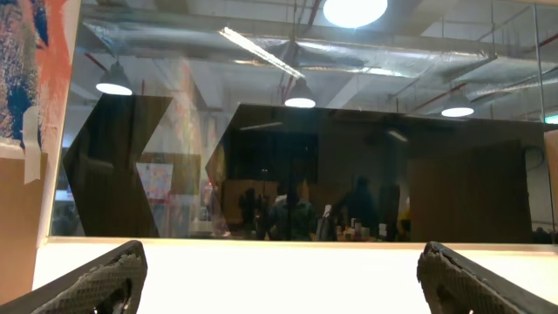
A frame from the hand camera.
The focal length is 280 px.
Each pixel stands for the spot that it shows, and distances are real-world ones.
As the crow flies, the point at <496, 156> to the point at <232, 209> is 94.3 cm.
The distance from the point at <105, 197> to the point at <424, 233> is 100.2 cm.
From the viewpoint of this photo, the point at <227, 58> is 94.2 cm away.
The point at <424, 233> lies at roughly 92.9 cm from the camera.
